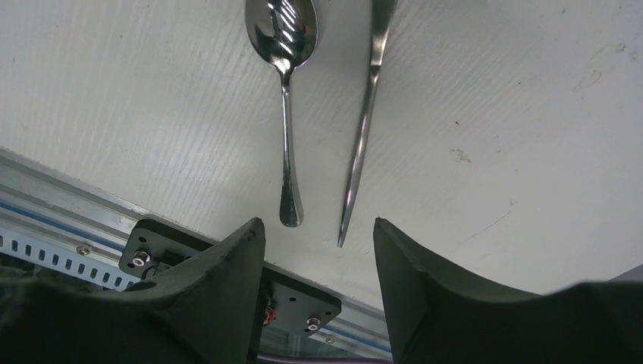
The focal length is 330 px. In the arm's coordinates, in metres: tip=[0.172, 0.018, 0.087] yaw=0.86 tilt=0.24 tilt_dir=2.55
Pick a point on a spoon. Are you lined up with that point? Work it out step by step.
Spoon: pixel (280, 19)
Where the gripper would land: (323, 142)
Offset right in the image: about -0.021 m
Offset up in the image: about 0.075 m
Image right, in the arm's axes = (cos(yaw), sin(yaw)) = (cos(0.86), sin(0.86)) = (0.652, 0.758)
Image up, in the arm's axes = (-sin(yaw), cos(yaw)) = (-0.758, 0.652)
Move = offset right * image right + offset up * image up = -0.021 * (0.652, 0.758) + 0.075 * (-0.758, 0.652) = (-0.071, 0.033) m
Target = tip + move = (0.172, 0.018) + (-0.071, 0.033) = (0.101, 0.051) m
Distance to move = sqrt((-0.071)^2 + 0.033^2) = 0.078 m
Lined up (within 0.02 m)? 0.078 >= 0.02, so no
